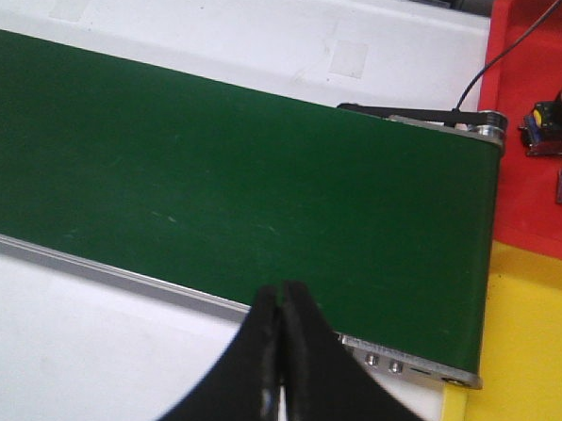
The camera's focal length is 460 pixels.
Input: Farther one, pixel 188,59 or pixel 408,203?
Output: pixel 188,59
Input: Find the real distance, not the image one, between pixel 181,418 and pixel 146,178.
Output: about 25.2 centimeters
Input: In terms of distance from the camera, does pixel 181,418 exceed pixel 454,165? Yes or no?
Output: no
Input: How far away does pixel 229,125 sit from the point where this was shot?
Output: about 31.5 centimeters
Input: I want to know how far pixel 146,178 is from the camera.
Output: about 30.0 centimeters
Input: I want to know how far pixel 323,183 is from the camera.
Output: about 29.8 centimeters
